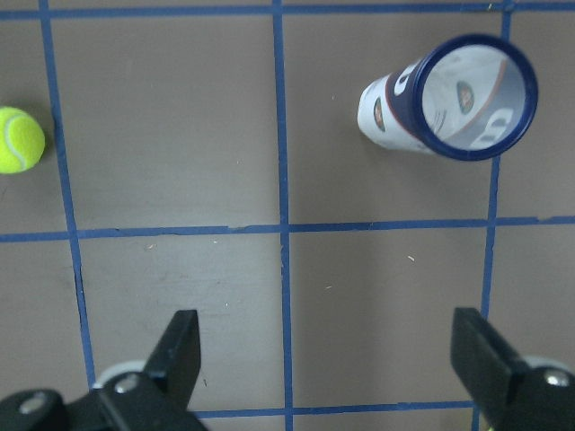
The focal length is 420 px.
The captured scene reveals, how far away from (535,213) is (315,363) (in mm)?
318

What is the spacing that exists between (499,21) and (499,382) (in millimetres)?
451

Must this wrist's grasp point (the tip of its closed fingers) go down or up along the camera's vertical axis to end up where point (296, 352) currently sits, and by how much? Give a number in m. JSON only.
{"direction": "down", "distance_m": 0.132}

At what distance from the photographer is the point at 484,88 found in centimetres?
29.3

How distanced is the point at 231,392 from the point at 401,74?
1.399ft

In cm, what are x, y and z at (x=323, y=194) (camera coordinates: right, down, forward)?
(3.3, -2.2, 47.9)

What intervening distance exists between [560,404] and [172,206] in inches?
17.20

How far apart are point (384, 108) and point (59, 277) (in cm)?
41.2

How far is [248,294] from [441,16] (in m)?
0.38

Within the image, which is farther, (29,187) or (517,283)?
(517,283)

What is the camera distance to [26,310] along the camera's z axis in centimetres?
49.7

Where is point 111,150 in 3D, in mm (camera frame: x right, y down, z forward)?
(-201, -70, 462)

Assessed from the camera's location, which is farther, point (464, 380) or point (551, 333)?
point (551, 333)

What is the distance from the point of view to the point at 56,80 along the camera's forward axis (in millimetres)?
445

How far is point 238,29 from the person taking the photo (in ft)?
1.45

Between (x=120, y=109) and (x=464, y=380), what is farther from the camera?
(x=120, y=109)

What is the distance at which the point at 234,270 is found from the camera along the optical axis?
1.622 ft

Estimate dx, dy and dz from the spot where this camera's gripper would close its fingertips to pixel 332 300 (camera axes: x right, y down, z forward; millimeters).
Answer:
(34, 65, 346)

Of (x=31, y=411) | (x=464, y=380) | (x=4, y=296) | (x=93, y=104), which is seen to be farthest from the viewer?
(x=4, y=296)

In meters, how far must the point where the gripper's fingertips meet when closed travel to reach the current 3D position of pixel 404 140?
0.20

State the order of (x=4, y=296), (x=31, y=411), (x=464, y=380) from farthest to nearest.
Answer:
(x=4, y=296) → (x=464, y=380) → (x=31, y=411)

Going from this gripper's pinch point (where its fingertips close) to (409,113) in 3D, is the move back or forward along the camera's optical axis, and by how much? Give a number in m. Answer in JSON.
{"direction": "forward", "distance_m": 0.102}

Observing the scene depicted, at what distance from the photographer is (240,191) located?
1.559ft

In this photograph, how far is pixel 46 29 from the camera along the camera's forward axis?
0.43m

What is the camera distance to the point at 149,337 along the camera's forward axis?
0.51 metres

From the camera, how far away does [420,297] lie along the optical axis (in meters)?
0.51

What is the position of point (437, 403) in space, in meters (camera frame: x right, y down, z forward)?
(0.182, 0.244, 0.539)
